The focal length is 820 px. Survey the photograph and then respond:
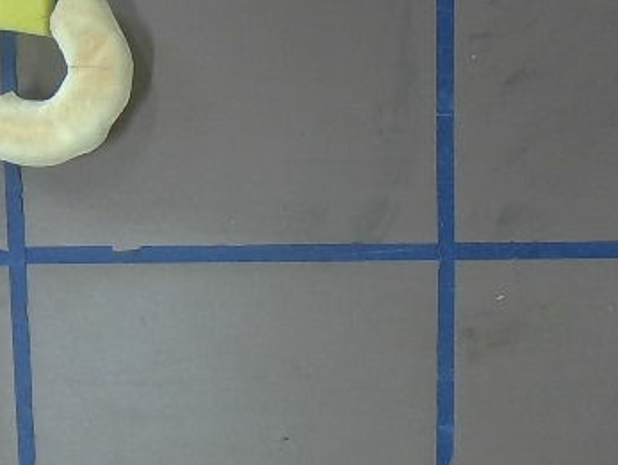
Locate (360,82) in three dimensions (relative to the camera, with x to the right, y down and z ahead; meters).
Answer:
(0.029, -0.083, 0.459)

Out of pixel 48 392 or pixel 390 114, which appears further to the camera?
pixel 48 392

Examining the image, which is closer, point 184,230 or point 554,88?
point 554,88

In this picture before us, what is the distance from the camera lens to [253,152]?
47.0 cm

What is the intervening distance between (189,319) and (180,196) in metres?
0.071

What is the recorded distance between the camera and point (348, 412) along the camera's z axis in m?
0.480

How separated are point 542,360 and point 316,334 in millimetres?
132

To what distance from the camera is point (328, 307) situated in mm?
475

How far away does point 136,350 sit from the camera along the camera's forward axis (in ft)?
1.606

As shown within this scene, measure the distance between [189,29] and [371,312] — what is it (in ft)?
0.620

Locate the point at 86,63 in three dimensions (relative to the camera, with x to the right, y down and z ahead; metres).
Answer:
(-0.117, -0.090, 0.450)

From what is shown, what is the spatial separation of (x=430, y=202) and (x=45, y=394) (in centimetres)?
25.1

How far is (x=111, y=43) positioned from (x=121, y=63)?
0.011 m

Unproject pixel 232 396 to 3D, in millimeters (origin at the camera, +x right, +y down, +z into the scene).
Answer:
(-44, 96, 486)

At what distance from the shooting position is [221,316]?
48.2 centimetres

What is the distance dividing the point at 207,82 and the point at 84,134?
0.072 m

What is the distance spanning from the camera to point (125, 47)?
0.458 meters

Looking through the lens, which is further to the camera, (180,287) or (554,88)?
(180,287)

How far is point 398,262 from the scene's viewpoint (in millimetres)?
468

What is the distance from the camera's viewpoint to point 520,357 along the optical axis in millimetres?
466

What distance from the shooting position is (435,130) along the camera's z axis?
1.502 feet
